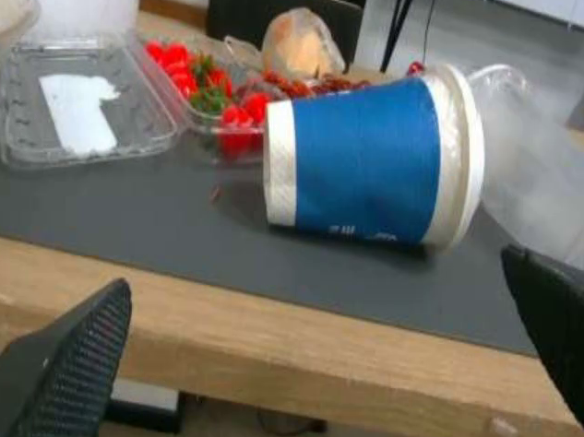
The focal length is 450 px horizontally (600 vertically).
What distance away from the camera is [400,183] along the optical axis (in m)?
0.247

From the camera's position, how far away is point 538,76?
2.966 meters

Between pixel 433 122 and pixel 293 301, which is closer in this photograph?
pixel 293 301

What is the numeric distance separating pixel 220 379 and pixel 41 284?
8.0 cm

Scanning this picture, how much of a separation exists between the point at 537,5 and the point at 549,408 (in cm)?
276.2

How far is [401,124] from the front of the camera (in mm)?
247

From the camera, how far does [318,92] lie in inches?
17.20

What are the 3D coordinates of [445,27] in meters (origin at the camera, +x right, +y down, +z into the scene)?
(0.947, -0.884, 2.832)

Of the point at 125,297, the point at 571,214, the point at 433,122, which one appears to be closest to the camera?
the point at 125,297

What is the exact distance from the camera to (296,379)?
0.608 feet

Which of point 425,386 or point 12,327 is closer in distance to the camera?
point 12,327

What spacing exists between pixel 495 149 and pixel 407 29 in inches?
105.85

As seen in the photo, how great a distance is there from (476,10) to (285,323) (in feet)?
9.871

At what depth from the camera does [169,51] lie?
16.15 inches

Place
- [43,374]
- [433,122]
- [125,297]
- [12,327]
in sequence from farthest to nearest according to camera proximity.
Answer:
[433,122] → [12,327] → [125,297] → [43,374]

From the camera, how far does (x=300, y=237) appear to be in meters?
0.263

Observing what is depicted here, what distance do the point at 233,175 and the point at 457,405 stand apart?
0.579 ft

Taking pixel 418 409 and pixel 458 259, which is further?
pixel 458 259

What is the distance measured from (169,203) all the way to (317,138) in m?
0.089

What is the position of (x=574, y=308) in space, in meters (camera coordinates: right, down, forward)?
(0.057, 0.014, 0.091)

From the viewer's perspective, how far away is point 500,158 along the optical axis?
13.00 inches

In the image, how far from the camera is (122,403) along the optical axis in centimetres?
101.9

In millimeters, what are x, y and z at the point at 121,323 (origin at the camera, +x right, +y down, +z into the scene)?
(-42, 20, 109)
